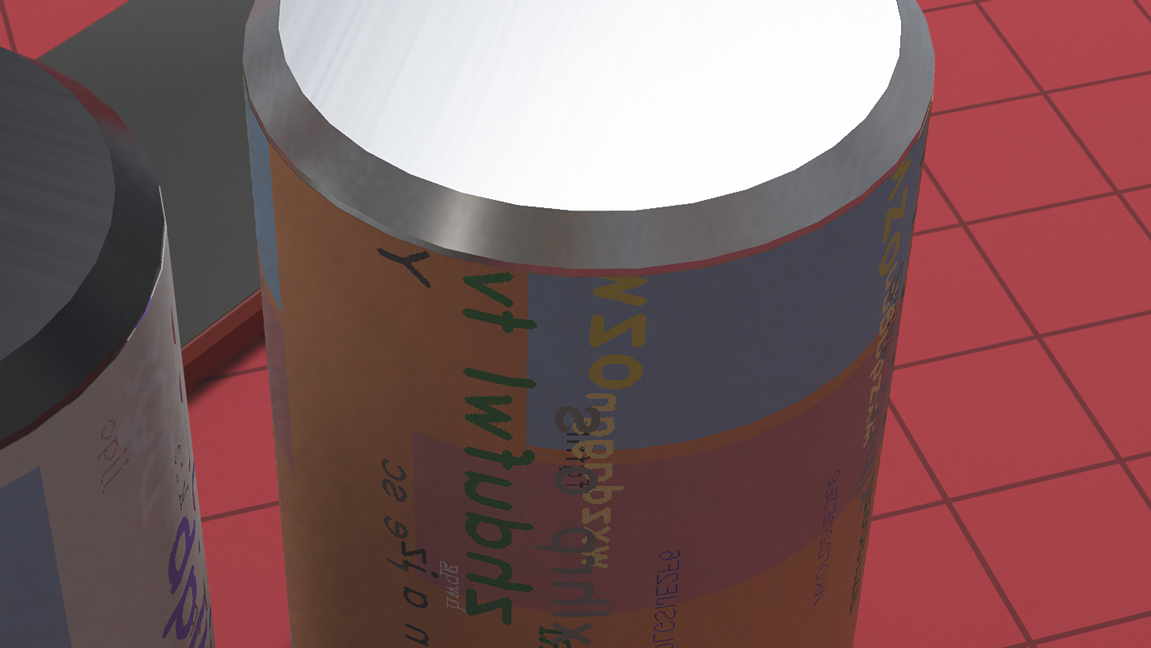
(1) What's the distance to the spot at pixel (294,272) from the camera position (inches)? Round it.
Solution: 11 inches
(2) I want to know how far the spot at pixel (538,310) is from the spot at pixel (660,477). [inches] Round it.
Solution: 1 inch
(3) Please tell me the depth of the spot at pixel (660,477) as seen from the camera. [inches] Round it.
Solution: 11 inches
